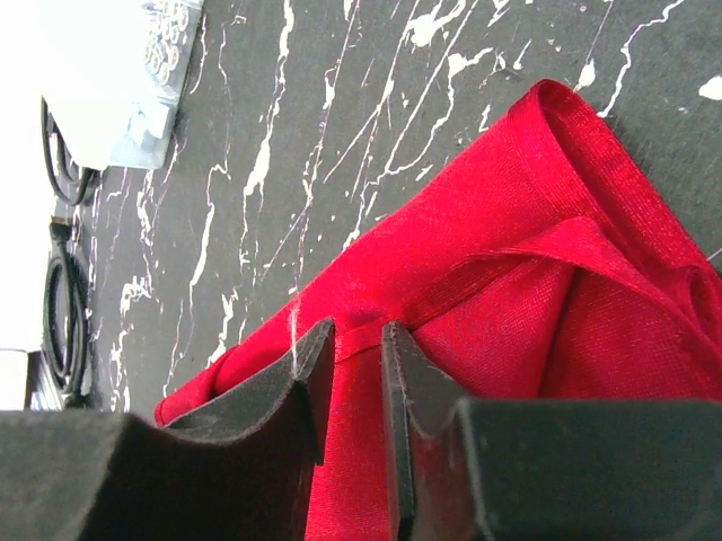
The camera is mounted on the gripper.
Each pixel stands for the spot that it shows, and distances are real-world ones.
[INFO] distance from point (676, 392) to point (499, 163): 0.06 meters
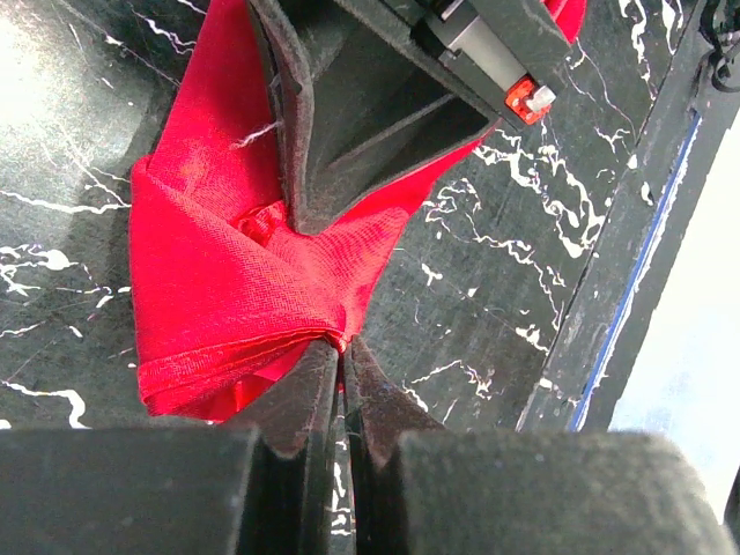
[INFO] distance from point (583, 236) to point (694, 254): 0.20 meters
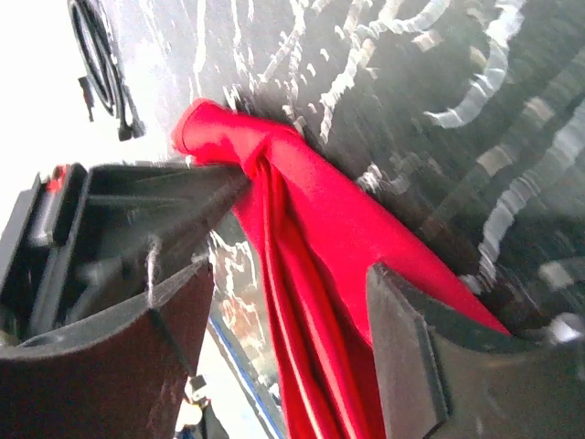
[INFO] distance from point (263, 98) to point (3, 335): 0.14 meters
